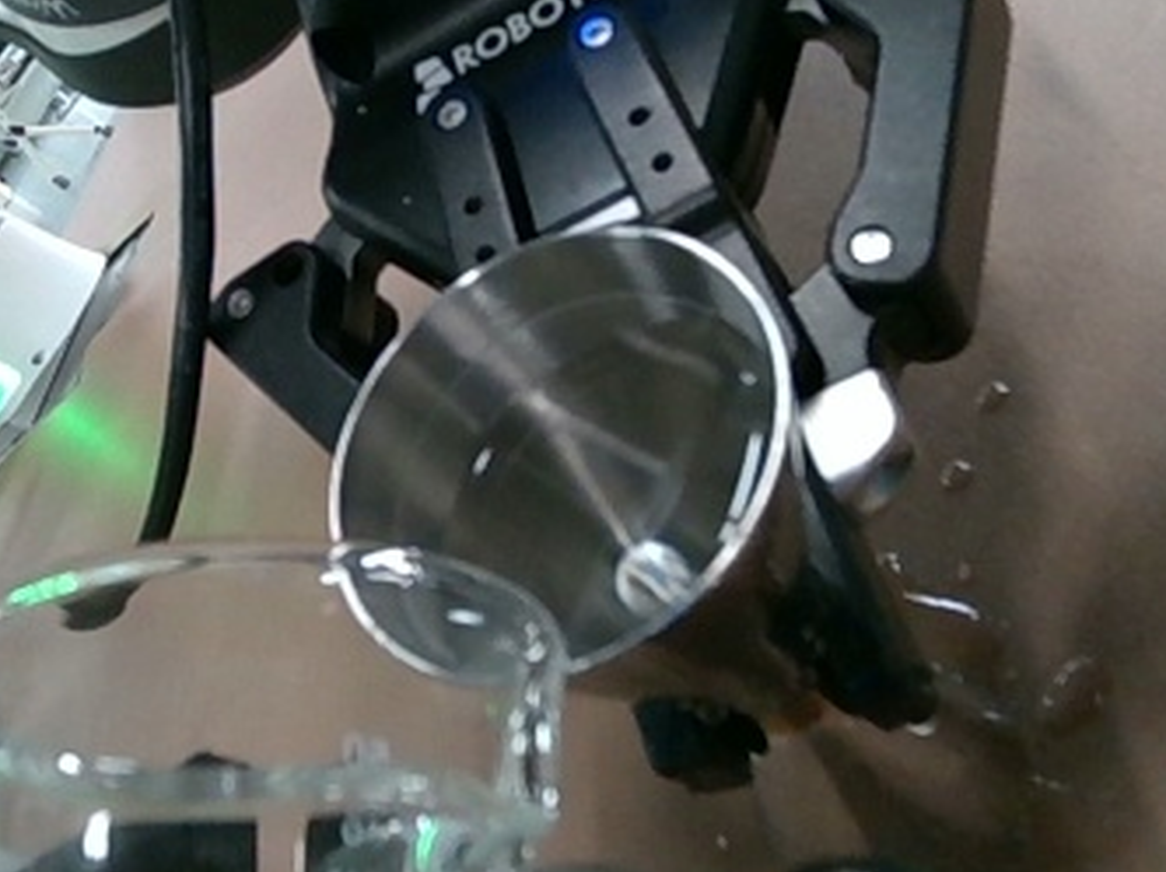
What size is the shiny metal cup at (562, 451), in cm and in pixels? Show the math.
Real size ~ 4.9 cm
Endpoints: (550, 240), (576, 673)
Size in the image = sqrt((576 - 550)**2 + (673 - 240)**2) = 434 px
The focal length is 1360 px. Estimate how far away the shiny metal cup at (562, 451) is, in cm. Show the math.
Depth = focal length * real size / size in the image = 1360 * 4.9 / 434 = 15.4 cm
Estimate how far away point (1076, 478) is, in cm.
22.9
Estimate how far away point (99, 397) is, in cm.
80.3
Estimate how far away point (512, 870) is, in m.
0.108
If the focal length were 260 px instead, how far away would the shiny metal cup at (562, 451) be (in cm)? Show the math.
Depth = focal length * real size / size in the image = 260 * 4.9 / 434 = 2.9 cm
